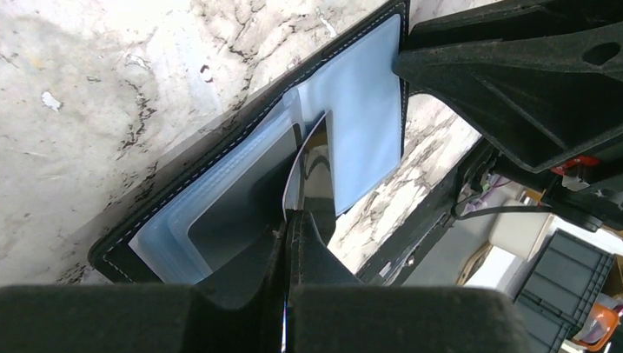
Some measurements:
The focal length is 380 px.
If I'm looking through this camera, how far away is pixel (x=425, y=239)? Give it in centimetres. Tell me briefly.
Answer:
Along the camera's viewing axis, pixel (x=425, y=239) is 39.9 centimetres out.
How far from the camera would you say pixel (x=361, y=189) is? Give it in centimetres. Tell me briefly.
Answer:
Pixel (x=361, y=189) appears at a camera distance of 21.6 centimetres.
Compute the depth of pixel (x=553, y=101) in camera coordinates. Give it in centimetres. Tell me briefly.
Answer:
The distance from the camera to pixel (x=553, y=101) is 14.6 centimetres.
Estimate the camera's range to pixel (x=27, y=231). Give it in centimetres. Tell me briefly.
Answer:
Along the camera's viewing axis, pixel (x=27, y=231) is 9.2 centimetres out.
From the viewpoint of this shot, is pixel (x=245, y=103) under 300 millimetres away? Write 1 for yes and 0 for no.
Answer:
1
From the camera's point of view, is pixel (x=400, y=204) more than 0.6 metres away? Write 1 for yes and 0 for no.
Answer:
0
